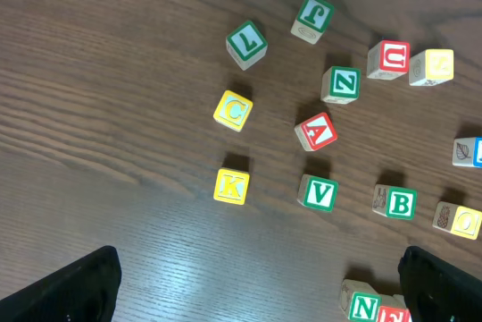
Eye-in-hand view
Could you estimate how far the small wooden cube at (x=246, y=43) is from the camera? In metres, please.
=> 0.276
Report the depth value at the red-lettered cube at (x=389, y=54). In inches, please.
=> 11.2
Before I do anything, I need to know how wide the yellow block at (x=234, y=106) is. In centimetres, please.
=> 2.9
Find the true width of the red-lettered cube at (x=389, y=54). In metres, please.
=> 0.039
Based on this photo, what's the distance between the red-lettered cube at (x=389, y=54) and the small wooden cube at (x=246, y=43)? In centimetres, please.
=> 14.2
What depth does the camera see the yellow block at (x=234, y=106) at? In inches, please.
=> 10.9
